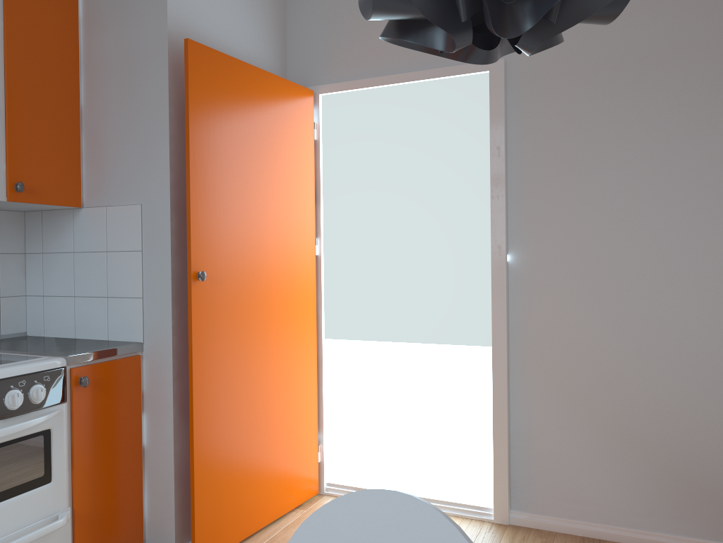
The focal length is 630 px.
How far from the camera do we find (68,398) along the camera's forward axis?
85.7 inches

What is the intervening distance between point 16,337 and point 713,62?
10.1ft

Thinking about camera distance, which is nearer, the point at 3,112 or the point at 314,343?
the point at 3,112

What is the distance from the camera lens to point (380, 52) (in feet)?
9.94

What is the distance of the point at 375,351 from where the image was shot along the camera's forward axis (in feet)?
50.3

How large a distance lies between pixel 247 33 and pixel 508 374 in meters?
1.96

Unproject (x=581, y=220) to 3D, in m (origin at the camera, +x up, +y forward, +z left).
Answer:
(0.18, 2.65, -1.01)

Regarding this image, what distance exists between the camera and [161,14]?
2435 mm

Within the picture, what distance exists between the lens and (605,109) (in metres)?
2.61

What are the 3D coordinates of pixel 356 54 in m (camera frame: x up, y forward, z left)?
(1.04, 3.08, -0.07)

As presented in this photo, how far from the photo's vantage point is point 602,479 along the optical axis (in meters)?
2.63

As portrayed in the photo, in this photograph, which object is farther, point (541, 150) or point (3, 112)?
point (541, 150)

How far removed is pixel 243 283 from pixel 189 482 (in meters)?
0.83

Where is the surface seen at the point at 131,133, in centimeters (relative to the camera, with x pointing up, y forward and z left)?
(52, 251, 85)

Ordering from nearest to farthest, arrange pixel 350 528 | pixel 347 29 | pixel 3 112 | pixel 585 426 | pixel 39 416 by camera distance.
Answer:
pixel 350 528 → pixel 39 416 → pixel 3 112 → pixel 585 426 → pixel 347 29

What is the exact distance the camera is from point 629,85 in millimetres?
2569

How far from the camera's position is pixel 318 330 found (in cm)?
316

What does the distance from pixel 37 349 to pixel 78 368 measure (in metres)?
0.24

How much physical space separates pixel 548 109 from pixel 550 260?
65 centimetres

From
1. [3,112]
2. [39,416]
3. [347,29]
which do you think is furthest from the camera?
[347,29]

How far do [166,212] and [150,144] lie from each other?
28cm

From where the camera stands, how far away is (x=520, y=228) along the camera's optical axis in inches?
109

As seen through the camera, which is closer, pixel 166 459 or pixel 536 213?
pixel 166 459
